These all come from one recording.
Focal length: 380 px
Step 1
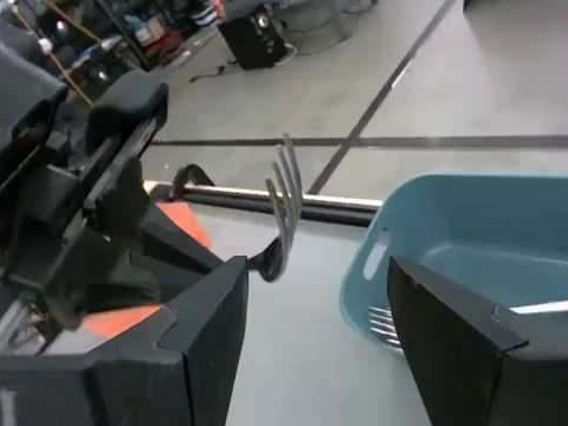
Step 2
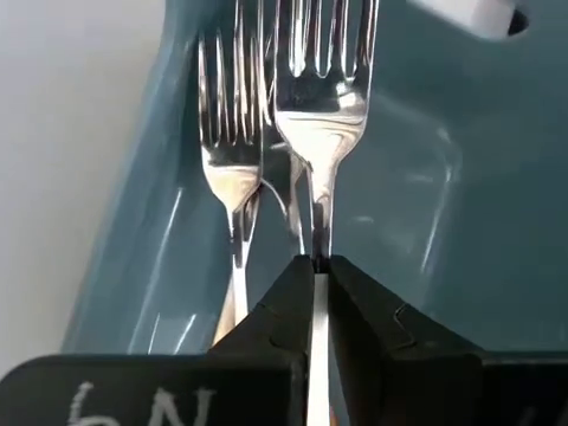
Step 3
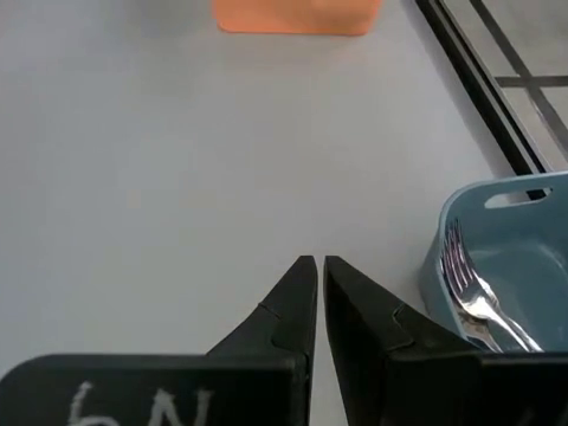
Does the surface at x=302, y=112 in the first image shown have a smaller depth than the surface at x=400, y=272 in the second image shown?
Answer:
Nope
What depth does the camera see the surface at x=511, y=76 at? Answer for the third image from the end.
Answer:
69.6 inches
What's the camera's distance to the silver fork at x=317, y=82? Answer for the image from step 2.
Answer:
4.0 inches
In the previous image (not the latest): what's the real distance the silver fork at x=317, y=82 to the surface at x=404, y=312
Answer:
2.4 inches
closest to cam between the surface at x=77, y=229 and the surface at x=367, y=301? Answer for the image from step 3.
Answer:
The surface at x=367, y=301
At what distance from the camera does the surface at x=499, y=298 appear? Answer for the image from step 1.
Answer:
11.5 inches
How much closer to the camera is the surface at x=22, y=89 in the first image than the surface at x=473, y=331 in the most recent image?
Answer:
4.5 inches
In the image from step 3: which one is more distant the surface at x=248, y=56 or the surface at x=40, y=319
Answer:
The surface at x=248, y=56
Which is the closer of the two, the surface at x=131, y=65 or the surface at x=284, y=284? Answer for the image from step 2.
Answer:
The surface at x=284, y=284
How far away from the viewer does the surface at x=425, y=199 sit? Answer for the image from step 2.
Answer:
6.3 inches
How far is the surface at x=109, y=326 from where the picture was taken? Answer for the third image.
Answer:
9.7 inches
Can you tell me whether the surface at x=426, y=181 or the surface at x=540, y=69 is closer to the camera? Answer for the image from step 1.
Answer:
The surface at x=426, y=181
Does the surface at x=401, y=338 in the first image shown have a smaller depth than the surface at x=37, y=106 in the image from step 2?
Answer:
Yep
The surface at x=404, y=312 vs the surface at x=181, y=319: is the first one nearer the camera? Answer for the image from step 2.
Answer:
Yep
